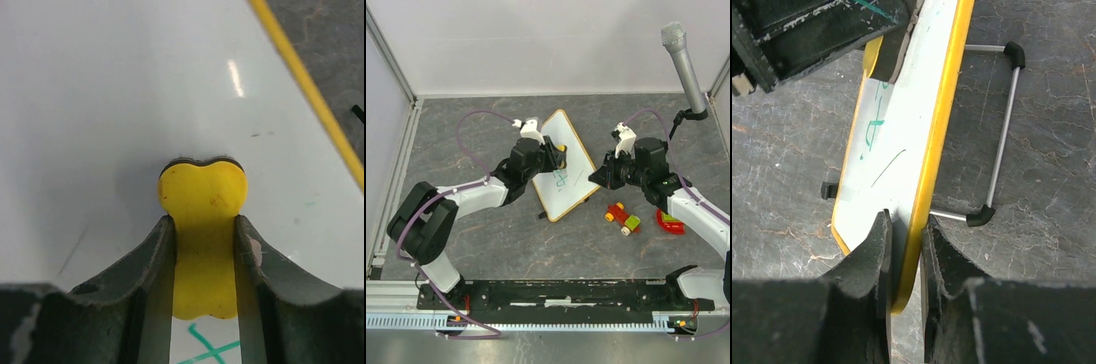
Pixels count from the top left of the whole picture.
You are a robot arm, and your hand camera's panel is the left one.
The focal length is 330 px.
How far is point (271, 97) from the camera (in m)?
0.132
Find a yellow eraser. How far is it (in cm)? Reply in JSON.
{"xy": [204, 200], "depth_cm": 13.7}
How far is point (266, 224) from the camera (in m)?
0.141
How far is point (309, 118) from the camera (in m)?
0.133
